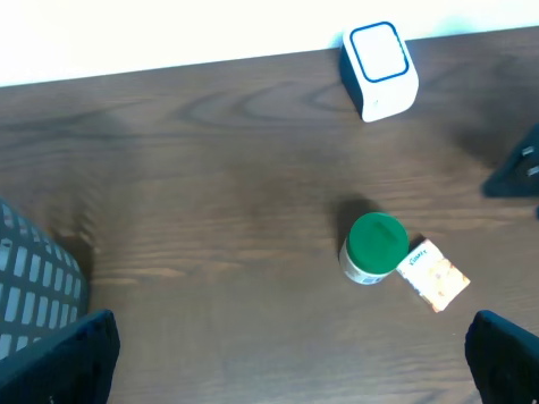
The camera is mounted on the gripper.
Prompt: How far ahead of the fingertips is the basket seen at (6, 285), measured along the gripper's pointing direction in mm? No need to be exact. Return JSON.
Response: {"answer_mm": 158}

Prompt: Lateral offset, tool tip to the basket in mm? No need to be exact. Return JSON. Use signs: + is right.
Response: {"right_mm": -223}

